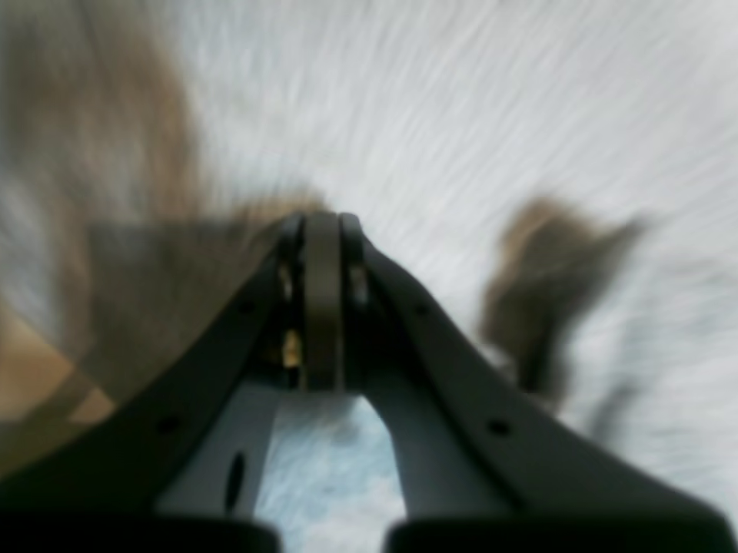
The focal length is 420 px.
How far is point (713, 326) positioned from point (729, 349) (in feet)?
0.034

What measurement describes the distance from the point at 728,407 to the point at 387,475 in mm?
120

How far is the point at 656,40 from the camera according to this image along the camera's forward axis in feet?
0.458

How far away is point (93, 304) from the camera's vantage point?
0.131 metres

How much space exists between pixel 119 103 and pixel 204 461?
124mm

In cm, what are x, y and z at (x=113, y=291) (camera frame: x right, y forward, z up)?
(-8.4, 13.1, -0.5)

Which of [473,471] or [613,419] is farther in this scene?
[613,419]

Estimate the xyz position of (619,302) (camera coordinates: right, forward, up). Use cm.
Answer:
(8.2, 14.6, -0.9)

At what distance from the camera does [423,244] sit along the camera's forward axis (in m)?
0.140

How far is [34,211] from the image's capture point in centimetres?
12.7

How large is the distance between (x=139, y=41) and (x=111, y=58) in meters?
0.011

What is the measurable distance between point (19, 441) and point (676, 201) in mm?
232

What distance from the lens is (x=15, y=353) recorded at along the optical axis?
0.129 metres

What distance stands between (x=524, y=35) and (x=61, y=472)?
0.158 meters

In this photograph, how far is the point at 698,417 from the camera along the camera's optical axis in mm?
153

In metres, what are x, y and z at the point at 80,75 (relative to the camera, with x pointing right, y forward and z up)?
(-0.092, 0.126, 0.064)

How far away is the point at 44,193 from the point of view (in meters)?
0.127

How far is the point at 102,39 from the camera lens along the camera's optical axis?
0.126 metres

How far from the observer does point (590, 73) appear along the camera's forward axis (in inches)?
5.48

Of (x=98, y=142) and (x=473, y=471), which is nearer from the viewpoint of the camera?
(x=473, y=471)
